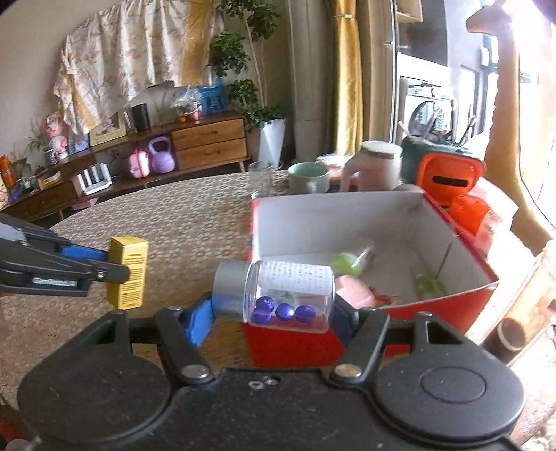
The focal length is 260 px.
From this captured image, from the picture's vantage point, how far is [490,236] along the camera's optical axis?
348mm

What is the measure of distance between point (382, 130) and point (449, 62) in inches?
40.40

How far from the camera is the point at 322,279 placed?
0.396 feet

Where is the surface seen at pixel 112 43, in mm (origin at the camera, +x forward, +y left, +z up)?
(1166, 1137, 1358)

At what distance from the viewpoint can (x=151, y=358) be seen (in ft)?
0.89

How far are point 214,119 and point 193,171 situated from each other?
1.274 ft

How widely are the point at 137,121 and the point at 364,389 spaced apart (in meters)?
2.06

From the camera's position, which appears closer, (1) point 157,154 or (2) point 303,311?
(2) point 303,311

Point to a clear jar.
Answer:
(288, 295)

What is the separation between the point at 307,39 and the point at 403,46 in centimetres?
62.3

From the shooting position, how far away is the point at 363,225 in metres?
0.39

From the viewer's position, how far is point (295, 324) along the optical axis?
0.384 ft

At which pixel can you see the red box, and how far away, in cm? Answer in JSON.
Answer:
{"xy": [469, 298], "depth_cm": 19.5}

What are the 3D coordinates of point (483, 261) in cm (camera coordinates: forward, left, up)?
(22.3, -24.0, -2.9)

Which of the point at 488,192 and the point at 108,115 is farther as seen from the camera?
the point at 108,115

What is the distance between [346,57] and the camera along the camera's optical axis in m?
1.27

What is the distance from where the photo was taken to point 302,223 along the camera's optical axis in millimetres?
383

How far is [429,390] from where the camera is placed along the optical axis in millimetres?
44

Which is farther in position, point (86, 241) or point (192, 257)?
point (86, 241)
